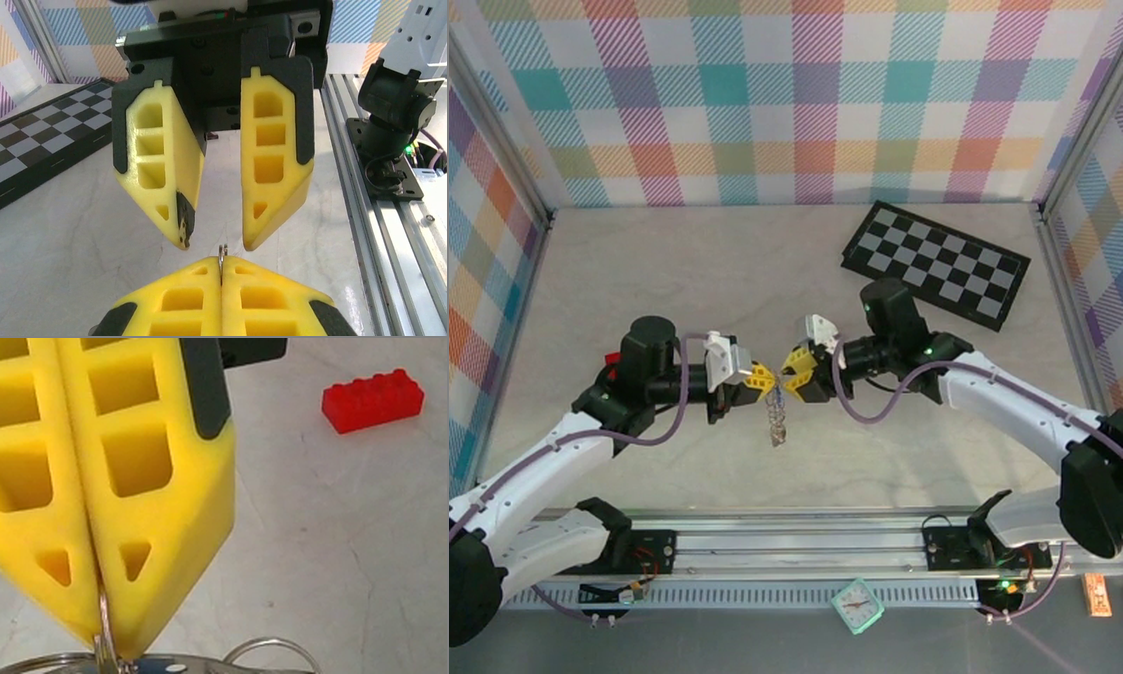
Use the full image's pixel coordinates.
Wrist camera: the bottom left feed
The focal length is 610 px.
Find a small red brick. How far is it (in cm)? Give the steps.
Pixel: (371, 400)
Opposite edges: (322, 413), (421, 388)
Apparent span = √((421 − 322)² + (413 − 388)²) = 102 px
Actual span ≈ 7.0 cm
Depth = focal length × actual span / apparent span = 610 × 7.0 / 102 = 41.9 cm
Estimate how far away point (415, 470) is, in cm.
40.7
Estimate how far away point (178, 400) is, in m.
0.094
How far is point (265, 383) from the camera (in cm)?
49.1
